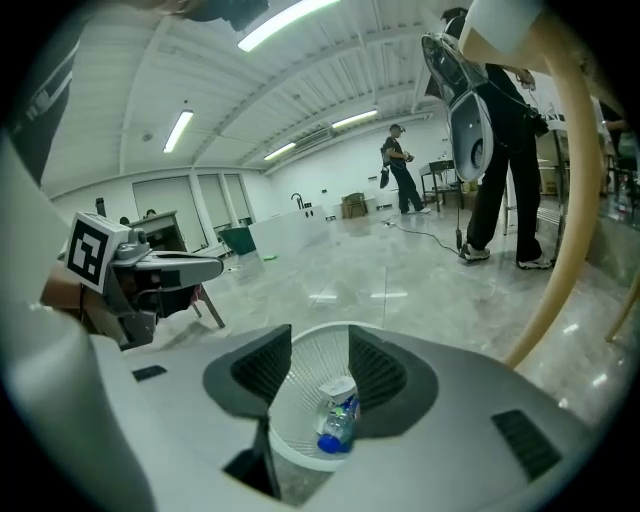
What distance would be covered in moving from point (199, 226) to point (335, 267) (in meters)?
4.258

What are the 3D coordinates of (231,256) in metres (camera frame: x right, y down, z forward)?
(-2.261, 0.044, 3.582)

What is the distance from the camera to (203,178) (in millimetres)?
3583

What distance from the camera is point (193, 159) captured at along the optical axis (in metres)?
2.911

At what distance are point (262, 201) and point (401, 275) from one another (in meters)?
5.698

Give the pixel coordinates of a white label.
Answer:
(339, 386)

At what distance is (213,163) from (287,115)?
258.0cm

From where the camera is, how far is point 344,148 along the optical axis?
4289mm

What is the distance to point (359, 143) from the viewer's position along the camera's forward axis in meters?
4.062

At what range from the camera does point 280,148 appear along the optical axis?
383.6 centimetres

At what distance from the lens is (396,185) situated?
13.635 feet

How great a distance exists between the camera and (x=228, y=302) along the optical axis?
1121 mm

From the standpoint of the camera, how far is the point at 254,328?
2.440 ft

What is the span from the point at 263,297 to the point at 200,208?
4.035 meters

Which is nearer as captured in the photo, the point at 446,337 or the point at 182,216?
the point at 446,337

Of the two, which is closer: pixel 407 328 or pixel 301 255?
pixel 407 328

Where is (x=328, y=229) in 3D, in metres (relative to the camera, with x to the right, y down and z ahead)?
(0.196, -0.538, 3.177)

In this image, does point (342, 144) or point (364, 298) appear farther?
point (342, 144)
